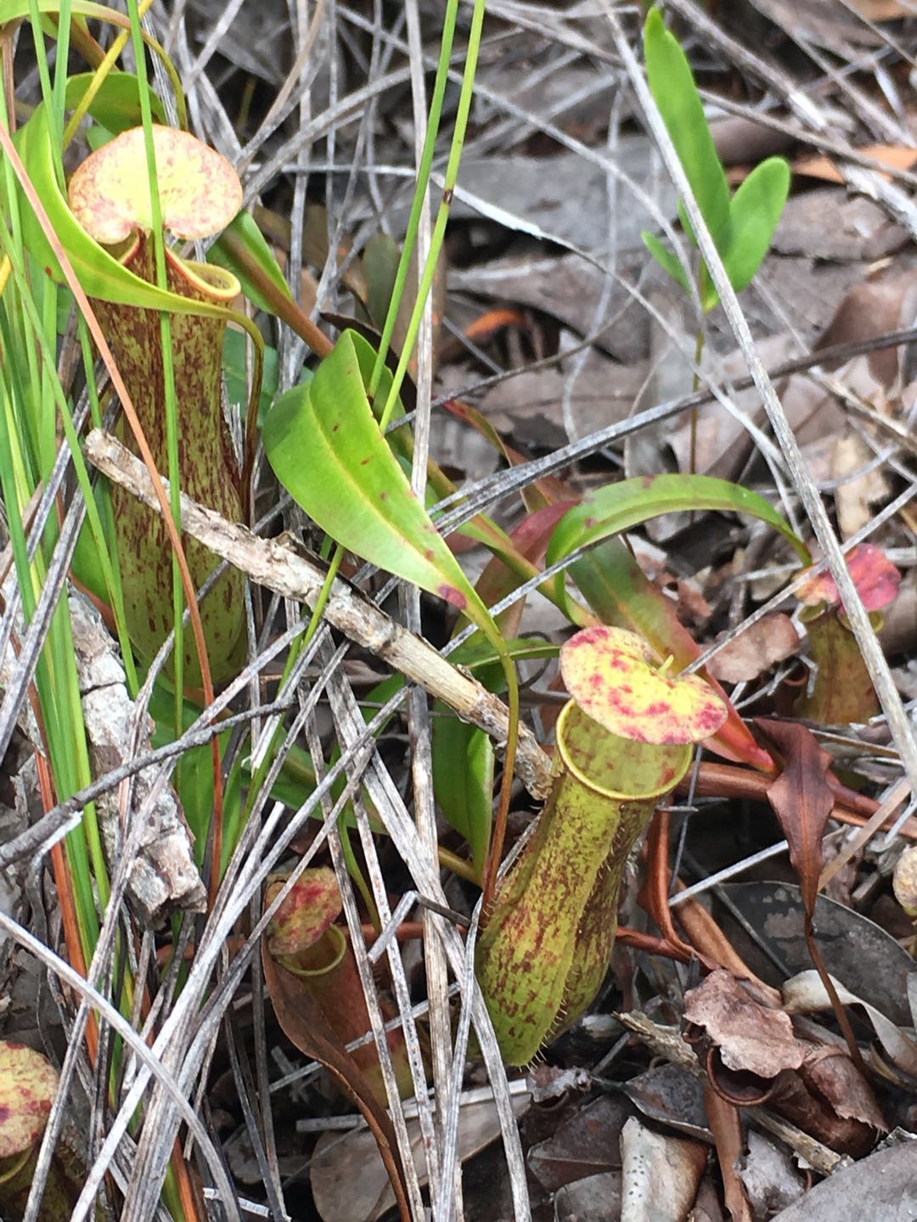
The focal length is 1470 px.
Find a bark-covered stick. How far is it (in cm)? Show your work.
Pixel: (339, 608)
Opposite edges: (89, 436), (548, 759)
Size in the image = sqrt((548 - 89)**2 + (759 - 436)**2) = 561 px
Physical size ~ 13.1 cm
Depth = focal length * physical size / size in the image = 1470 * 13.1 / 561 = 34.3 cm
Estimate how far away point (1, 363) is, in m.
0.341
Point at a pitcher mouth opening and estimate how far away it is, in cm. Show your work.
Pixel: (617, 758)
Opposite edges: (558, 737), (678, 780)
Size in the image = sqrt((678 - 558)**2 + (780 - 737)**2) = 127 px
Physical size ~ 2.6 cm
Depth = focal length * physical size / size in the image = 1470 * 2.6 / 127 = 30.1 cm
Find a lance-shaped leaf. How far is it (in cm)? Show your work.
Pixel: (360, 475)
Opposite edges: (303, 388), (477, 622)
Size in the image = sqrt((477 - 303)**2 + (622 - 388)**2) = 292 px
Physical size ~ 6.4 cm
Depth = focal length * physical size / size in the image = 1470 * 6.4 / 292 = 32.2 cm
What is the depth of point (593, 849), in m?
0.311
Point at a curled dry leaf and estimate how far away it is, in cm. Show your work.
Pixel: (779, 1066)
Opposite edges: (686, 997), (874, 1136)
Size in the image = sqrt((874 - 686)**2 + (1136 - 997)**2) = 234 px
Physical size ~ 5.1 cm
Depth = focal length * physical size / size in the image = 1470 * 5.1 / 234 = 32.0 cm
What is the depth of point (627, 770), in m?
0.301
